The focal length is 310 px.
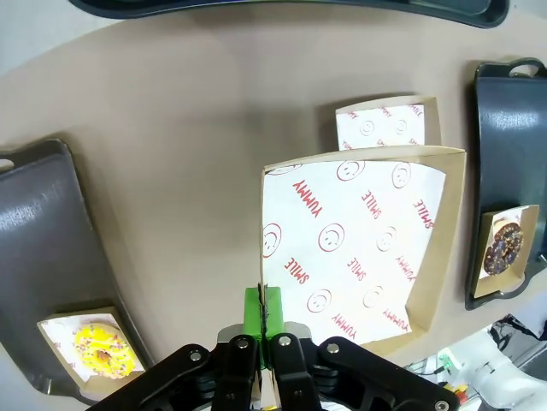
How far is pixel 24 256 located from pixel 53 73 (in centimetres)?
23.8

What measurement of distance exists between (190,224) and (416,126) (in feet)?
0.96

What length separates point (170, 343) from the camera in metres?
0.39

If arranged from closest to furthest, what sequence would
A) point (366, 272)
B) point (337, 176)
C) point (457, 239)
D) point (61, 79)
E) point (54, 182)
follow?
1. point (337, 176)
2. point (366, 272)
3. point (61, 79)
4. point (54, 182)
5. point (457, 239)

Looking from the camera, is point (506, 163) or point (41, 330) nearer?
point (41, 330)

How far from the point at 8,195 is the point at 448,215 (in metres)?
0.46

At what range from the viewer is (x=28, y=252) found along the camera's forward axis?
315 millimetres

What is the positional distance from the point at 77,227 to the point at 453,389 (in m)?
1.05

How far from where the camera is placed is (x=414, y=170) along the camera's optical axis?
0.15 meters

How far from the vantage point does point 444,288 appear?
43.2 centimetres

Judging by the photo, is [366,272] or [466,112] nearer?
[366,272]

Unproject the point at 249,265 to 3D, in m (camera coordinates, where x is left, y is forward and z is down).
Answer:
(0.028, 0.366, 0.067)

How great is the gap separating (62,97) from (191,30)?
0.529 feet

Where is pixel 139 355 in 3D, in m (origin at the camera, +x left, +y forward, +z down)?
(0.179, 0.358, 0.197)

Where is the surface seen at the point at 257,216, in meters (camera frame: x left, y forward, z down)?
(0.017, 0.349, 0.008)

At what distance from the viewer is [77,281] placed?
1.106 ft

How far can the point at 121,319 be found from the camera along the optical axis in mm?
352

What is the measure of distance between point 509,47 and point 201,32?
443 mm

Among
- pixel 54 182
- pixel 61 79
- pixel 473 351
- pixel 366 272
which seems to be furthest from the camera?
pixel 473 351

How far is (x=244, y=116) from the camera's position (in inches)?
12.31

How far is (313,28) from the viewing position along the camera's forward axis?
293 millimetres

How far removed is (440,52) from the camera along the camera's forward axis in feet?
1.04
